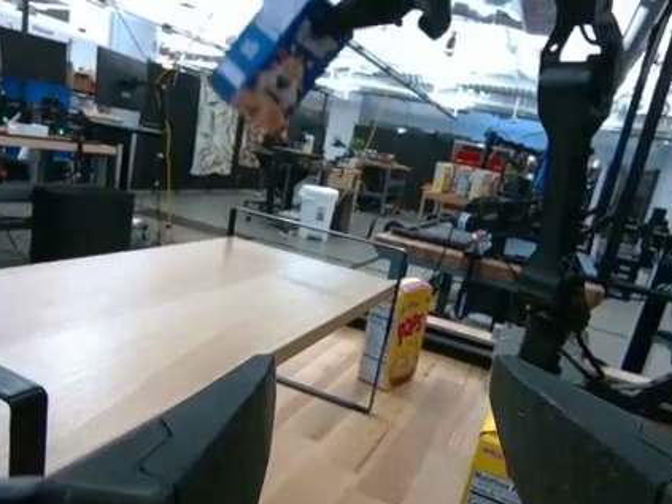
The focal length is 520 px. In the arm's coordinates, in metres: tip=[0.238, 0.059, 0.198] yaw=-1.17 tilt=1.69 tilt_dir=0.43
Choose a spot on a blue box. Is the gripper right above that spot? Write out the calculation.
Blue box: pixel (278, 58)
Where the gripper would land: below the picture
Offset right in the picture ≈ -0.092 m
Offset up in the picture ≈ 0.368 m
Picture right, in the arm's axes = (cos(yaw), sin(yaw)) = (cos(-1.17), sin(-1.17)) = (0.390, -0.921)
Picture up, in the arm's axes = (-sin(yaw), cos(yaw)) = (0.921, 0.390)
Move = offset right · picture right + offset up · picture up = -0.092 · (0.390, -0.921) + 0.368 · (0.921, 0.390) = (0.303, 0.228) m
Target = tip + move = (0.238, 0.059) + (0.303, 0.228) = (0.541, 0.287) m
Distance to move = √(0.303² + 0.228²) = 0.379 m
Lined up (within 0.02 m)? 0.379 ≥ 0.02, so no
